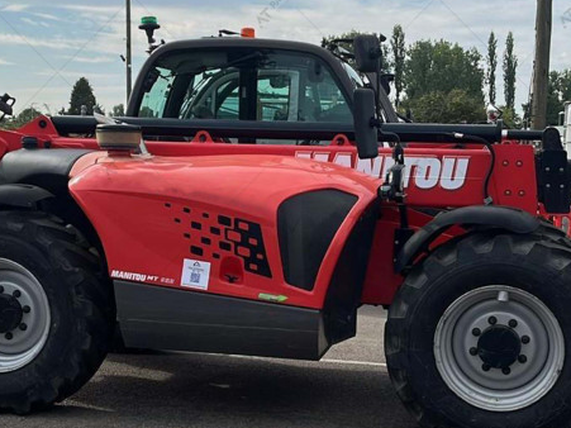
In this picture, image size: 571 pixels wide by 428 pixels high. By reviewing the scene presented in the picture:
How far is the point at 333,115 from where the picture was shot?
5916mm

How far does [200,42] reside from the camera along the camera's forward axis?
626cm

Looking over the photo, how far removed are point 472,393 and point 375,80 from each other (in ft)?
6.15

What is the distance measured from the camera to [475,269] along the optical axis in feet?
14.0

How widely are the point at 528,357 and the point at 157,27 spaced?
426 centimetres

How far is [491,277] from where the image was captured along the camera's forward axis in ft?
13.9

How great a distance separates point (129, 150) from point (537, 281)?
2.44 meters

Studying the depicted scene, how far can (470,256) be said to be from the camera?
4.30 meters

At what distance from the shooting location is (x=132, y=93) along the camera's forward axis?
6.43 m

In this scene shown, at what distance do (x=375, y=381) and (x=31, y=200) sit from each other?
2.68 meters

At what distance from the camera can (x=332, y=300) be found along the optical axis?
453cm

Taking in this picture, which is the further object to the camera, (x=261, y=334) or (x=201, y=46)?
(x=201, y=46)

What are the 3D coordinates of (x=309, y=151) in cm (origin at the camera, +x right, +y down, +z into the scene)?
(15, -39, 510)

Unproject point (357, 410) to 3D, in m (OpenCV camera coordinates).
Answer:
(0.45, 1.22, 5.06)

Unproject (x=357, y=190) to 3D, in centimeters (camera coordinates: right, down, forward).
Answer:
(40, -13, 455)

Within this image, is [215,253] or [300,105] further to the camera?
[300,105]

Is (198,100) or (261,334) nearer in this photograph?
(261,334)

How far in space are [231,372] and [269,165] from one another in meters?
1.98

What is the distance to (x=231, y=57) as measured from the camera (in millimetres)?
6171

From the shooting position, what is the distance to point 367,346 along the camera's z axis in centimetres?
703

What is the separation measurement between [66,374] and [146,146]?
4.92 feet
